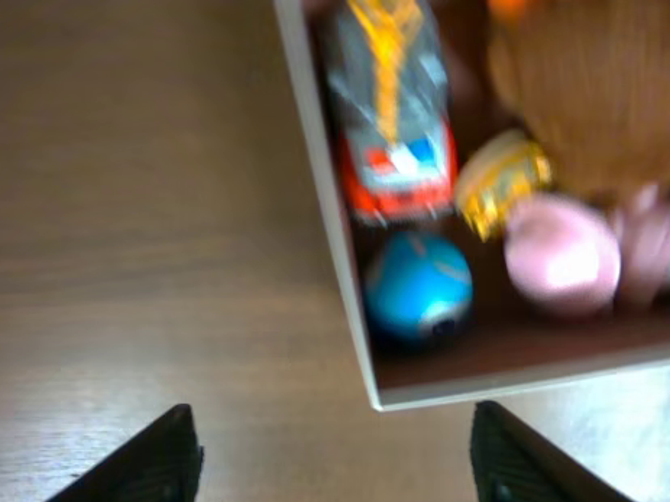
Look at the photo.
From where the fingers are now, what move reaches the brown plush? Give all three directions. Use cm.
11.2 centimetres to the right / 5.9 centimetres up / 13.0 centimetres forward
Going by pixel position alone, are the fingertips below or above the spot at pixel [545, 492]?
above
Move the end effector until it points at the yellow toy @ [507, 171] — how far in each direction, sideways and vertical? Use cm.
8.4 centimetres to the right / 1.0 centimetres up
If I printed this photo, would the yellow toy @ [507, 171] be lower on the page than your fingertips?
no
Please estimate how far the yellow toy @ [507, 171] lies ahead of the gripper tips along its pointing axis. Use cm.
~15.9 centimetres
